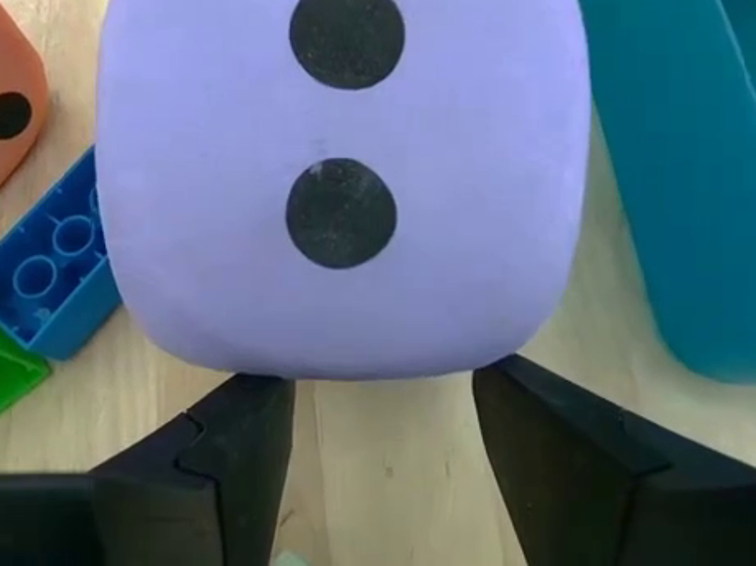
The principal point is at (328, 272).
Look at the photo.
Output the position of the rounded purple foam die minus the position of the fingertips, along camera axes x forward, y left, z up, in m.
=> [-0.034, 0.008, 0.041]
